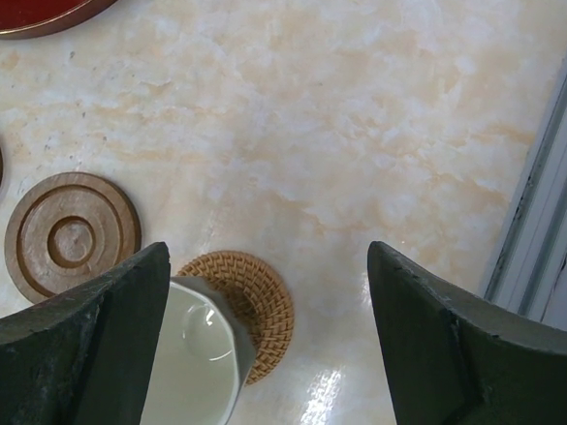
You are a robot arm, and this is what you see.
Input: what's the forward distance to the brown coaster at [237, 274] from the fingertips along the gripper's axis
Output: Roughly 0.077 metres
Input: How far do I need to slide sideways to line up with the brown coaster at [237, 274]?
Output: Left by 0.027 metres
